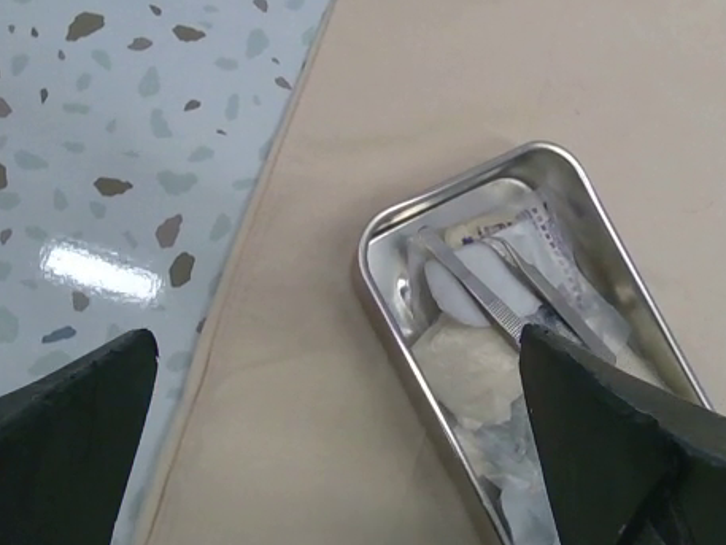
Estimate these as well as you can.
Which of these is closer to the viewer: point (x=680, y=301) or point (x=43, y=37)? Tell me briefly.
Going with point (x=43, y=37).
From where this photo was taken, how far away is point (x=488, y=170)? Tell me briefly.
0.393 metres, roughly.
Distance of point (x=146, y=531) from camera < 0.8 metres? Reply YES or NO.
YES
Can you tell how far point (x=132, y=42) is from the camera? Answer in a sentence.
I'd estimate 0.360 metres.
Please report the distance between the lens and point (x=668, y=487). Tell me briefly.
Roughly 0.080 metres.
